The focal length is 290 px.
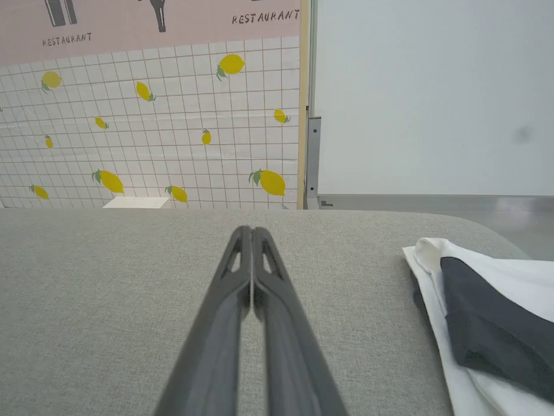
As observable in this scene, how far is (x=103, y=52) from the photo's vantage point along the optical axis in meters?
0.760

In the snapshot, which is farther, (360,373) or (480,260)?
(480,260)

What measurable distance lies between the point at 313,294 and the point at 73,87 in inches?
37.33

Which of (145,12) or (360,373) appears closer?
(360,373)

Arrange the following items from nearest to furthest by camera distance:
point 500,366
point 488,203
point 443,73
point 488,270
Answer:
point 500,366 → point 488,270 → point 443,73 → point 488,203

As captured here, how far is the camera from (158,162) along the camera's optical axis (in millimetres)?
909

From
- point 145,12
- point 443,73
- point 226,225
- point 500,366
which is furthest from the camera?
point 443,73

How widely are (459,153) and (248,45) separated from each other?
2.424 ft

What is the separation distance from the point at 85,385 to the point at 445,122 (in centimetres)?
107.5

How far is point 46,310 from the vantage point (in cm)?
25.9

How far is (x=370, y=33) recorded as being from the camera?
2.788 ft

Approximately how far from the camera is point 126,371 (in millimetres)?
213

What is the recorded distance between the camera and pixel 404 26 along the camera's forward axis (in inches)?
32.95

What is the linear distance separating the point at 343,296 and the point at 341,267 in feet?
0.143

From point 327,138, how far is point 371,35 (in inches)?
12.32

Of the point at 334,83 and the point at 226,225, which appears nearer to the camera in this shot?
the point at 226,225

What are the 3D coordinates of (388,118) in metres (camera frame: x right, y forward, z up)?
(0.346, 0.956, 0.281)

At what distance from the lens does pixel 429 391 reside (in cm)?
21.7

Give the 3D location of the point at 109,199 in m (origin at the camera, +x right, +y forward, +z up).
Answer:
(-0.607, 0.991, 0.031)

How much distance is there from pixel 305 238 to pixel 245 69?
56.8cm

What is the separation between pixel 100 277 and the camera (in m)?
0.303

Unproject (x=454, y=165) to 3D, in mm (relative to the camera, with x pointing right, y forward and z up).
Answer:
(573, 1015, 137)

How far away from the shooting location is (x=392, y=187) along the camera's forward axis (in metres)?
1.063
